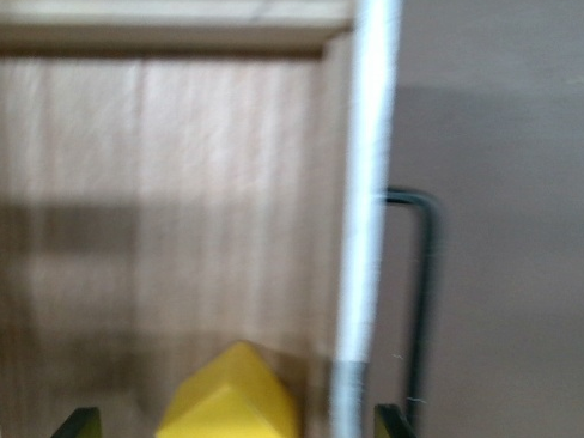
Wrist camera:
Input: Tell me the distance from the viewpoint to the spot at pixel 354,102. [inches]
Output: 6.8in.
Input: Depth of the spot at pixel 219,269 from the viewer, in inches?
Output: 9.8in.
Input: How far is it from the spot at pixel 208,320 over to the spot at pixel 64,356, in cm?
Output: 9.0cm.
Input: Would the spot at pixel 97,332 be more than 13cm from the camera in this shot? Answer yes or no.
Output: Yes.
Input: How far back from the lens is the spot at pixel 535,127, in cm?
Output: 33.9cm.
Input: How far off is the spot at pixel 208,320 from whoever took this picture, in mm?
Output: 254mm.
